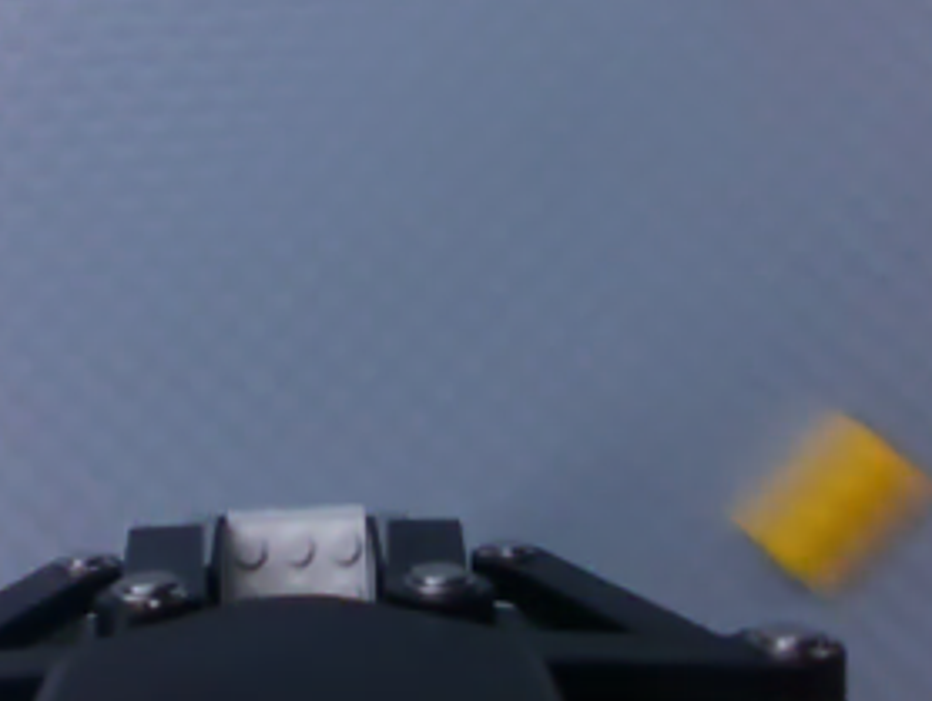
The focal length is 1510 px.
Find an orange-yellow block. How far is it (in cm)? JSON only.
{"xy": [836, 504], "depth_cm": 30.9}
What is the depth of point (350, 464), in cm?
31.9
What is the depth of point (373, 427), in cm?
31.9
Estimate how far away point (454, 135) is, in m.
0.32
